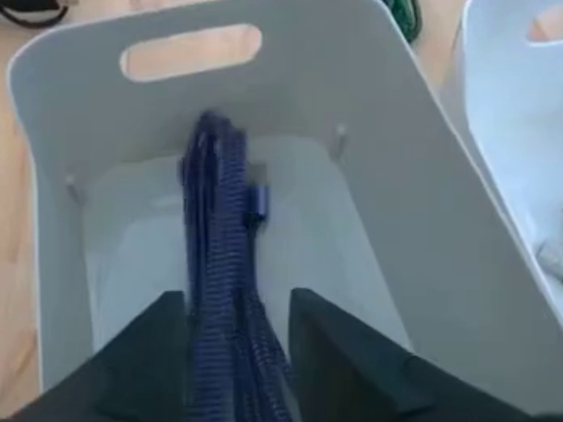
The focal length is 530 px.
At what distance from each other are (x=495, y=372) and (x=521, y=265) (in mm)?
39

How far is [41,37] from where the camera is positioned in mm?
181

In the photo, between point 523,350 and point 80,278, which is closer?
point 523,350

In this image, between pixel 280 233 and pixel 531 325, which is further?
pixel 280 233

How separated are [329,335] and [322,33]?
164mm

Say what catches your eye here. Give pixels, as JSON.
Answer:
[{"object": "blue cable", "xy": [219, 202]}]

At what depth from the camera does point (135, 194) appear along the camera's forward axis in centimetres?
24.0

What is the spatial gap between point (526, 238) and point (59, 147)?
20.1 centimetres

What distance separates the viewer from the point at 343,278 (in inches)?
8.91

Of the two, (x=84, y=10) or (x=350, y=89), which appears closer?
(x=350, y=89)

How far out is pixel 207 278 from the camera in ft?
0.674

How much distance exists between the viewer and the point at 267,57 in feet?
0.744

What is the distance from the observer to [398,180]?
0.206 m

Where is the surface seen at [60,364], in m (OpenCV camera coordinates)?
(-0.070, 0.049, 0.157)

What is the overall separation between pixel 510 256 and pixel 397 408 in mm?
102

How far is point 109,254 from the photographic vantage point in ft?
0.731

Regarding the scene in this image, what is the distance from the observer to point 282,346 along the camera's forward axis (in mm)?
211

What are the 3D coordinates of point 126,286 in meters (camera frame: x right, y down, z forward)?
(-0.066, 0.032, 0.215)
